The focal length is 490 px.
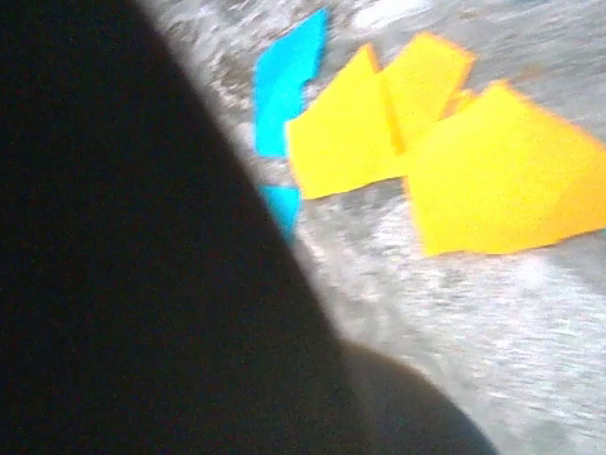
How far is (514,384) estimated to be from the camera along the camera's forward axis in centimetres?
17.1

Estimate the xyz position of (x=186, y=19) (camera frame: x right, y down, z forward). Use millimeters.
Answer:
(-80, -142, 339)

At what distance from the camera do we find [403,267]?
0.205 meters

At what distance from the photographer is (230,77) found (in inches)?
11.71

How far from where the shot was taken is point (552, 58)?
18.5cm

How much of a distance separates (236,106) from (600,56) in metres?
0.180

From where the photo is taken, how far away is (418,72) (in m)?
0.217

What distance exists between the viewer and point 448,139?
0.660ft

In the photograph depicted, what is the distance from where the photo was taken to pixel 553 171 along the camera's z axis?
0.576ft

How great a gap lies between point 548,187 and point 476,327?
55 mm

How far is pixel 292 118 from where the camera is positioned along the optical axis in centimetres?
25.8

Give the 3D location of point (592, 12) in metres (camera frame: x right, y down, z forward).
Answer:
(0.100, -0.074, 0.180)

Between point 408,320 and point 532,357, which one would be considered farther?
point 408,320

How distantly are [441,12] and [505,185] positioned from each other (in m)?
0.084

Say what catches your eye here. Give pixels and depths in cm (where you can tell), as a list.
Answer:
- scraps (471, 164): 19.4 cm
- brush (91, 303)

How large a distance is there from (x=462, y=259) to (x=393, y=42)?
0.105 m

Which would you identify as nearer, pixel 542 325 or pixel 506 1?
pixel 542 325

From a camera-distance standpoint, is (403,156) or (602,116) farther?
(403,156)
